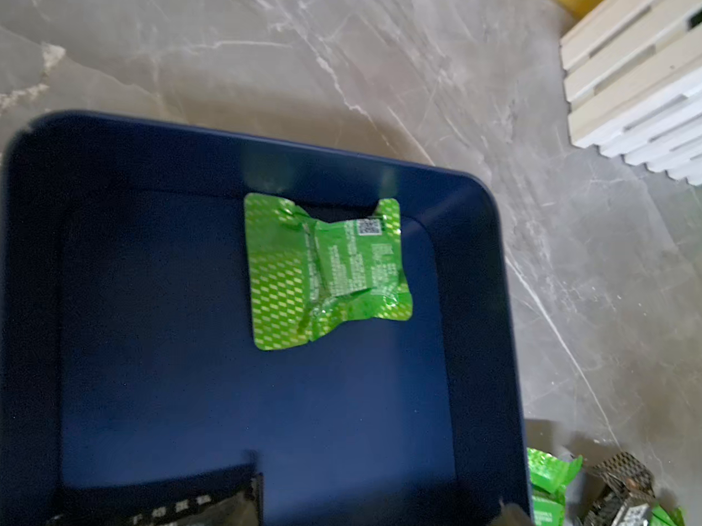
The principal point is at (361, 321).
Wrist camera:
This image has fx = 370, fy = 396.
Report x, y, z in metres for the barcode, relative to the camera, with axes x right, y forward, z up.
[0.002, 0.194, 0.043]
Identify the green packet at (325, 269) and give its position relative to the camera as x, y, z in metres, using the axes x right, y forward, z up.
[-0.020, 0.181, 0.022]
